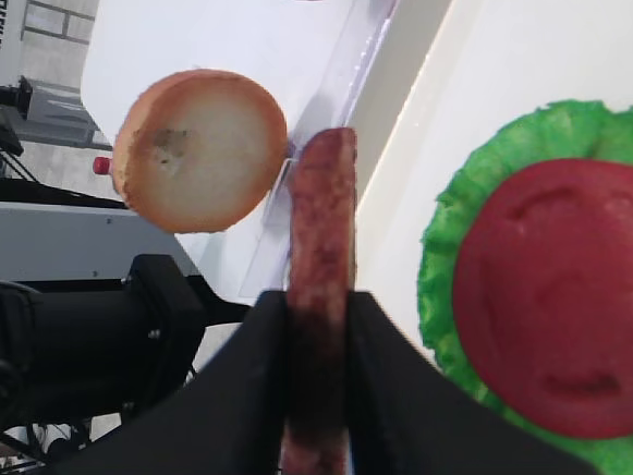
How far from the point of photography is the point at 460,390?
0.079 meters

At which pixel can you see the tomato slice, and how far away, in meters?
(559, 288), 0.164 meters

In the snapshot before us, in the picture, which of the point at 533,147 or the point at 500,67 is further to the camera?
the point at 500,67

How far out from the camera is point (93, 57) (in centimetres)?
55.6

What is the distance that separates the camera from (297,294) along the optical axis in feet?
0.353

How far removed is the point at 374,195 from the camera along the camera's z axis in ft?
0.862

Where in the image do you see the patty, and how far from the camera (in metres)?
[321,222], 0.109 metres

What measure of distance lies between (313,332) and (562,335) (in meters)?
0.094

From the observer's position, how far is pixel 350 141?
0.402 feet

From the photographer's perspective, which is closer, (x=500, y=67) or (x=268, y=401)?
(x=268, y=401)

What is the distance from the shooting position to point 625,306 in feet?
0.491

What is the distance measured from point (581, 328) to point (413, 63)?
0.453 feet

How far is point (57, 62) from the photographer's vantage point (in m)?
2.117

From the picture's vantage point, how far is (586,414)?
0.157 m

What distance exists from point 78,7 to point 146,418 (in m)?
2.451

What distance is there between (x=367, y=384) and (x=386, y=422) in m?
0.016

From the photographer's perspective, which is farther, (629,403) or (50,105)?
(50,105)

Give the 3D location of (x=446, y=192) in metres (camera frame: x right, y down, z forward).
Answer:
(0.051, -0.018, 0.207)

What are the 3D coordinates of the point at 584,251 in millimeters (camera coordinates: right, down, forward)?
(79, 4, 159)
